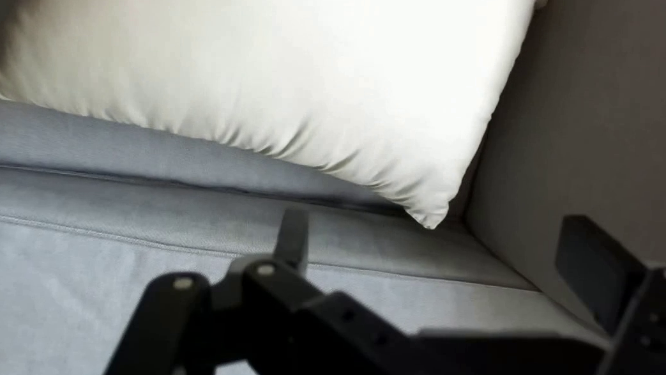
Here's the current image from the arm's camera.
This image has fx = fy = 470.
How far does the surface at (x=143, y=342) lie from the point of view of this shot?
about 3.5 in

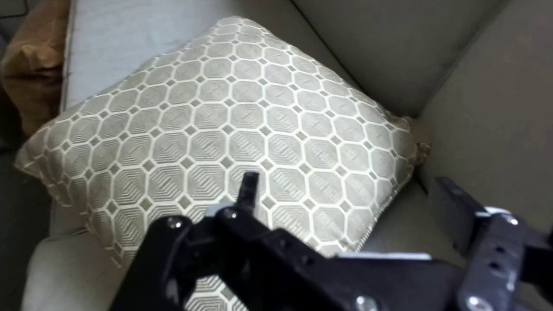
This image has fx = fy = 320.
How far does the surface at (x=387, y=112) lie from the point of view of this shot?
about 18.6 in

